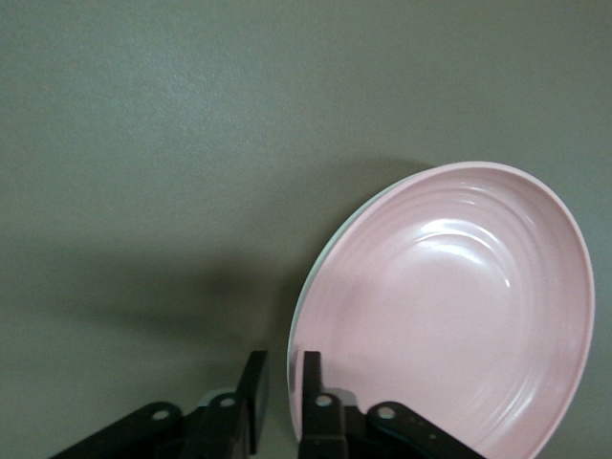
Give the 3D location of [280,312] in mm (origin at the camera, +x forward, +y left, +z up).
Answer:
(200, 15, -42)

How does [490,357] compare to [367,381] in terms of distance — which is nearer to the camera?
[367,381]

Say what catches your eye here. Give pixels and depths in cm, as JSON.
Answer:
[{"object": "pink dish", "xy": [449, 315], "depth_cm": 22.2}]

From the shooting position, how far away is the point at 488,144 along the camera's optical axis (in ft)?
0.737

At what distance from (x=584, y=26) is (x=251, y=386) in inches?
11.40

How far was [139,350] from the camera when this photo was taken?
0.598 ft

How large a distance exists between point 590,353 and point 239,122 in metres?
0.292

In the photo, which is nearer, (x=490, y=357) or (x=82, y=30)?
(x=82, y=30)

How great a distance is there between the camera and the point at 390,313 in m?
0.209

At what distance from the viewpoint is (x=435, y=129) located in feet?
0.701

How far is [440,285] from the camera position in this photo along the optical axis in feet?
0.711

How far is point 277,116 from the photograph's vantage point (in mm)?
188

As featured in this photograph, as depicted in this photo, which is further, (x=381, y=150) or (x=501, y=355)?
(x=501, y=355)

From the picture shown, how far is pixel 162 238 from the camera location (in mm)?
179

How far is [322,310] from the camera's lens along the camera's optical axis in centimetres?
18.9

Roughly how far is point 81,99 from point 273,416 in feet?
0.610

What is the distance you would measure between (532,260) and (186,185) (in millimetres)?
204

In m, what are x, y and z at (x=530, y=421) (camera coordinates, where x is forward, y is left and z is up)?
(0.232, -0.140, -0.119)
